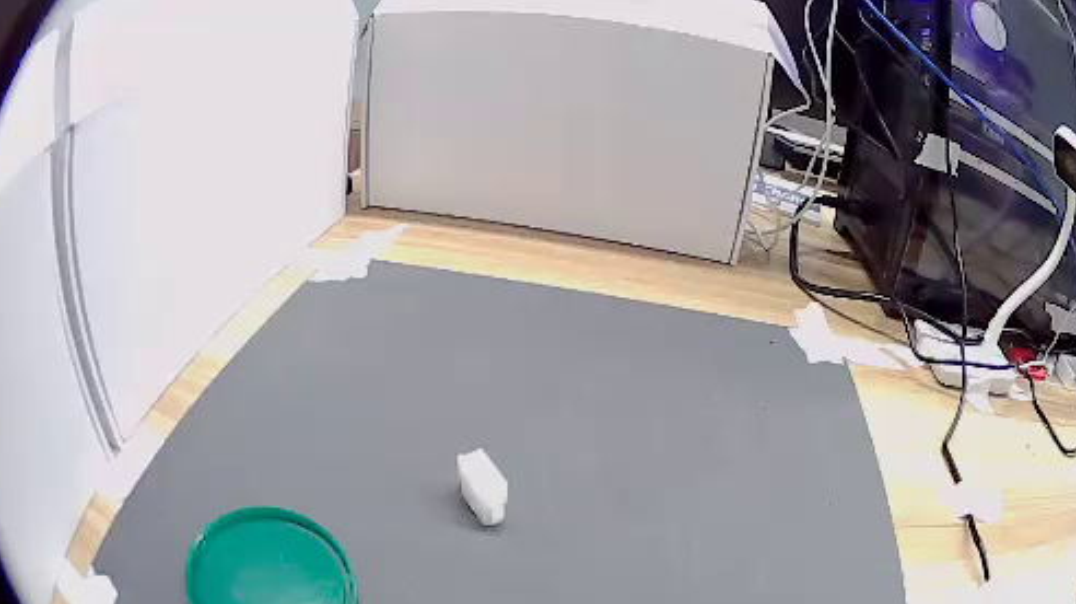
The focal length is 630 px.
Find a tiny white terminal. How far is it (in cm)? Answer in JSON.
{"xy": [484, 486], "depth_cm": 25.1}
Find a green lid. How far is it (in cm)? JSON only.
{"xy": [272, 589], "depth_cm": 20.1}
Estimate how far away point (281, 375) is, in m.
0.329
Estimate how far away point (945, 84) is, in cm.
35.5
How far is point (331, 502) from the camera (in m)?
0.255
